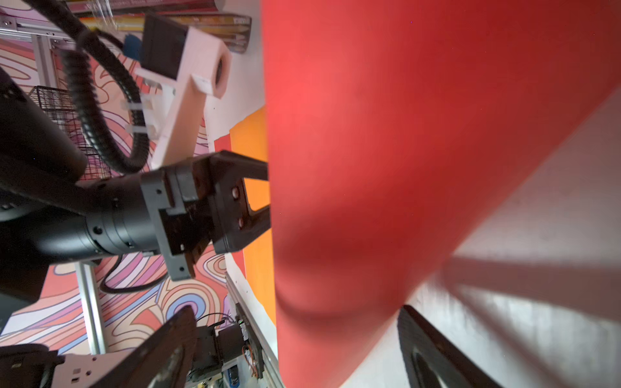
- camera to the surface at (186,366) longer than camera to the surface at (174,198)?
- nope
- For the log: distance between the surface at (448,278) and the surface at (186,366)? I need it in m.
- 0.117 m
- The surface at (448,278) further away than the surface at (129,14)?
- nope
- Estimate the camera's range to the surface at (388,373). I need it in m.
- 0.139 m
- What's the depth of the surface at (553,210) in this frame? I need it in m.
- 0.067 m
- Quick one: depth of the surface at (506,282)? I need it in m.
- 0.080 m
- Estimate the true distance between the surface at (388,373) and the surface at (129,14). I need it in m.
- 0.363 m
